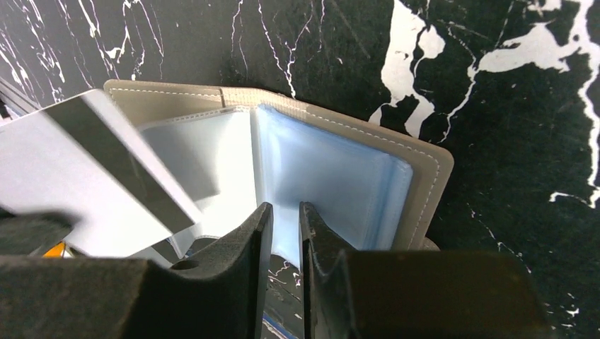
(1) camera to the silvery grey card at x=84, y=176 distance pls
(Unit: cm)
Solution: 11.5 centimetres.
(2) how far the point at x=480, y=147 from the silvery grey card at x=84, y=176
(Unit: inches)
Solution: 5.5 inches.
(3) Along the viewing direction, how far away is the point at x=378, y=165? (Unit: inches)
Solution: 4.4 inches.
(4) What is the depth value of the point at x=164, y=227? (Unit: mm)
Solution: 152 millimetres.
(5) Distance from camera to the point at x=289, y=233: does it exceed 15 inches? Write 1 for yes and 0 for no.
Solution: 0
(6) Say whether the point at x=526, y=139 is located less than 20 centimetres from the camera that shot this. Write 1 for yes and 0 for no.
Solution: 1
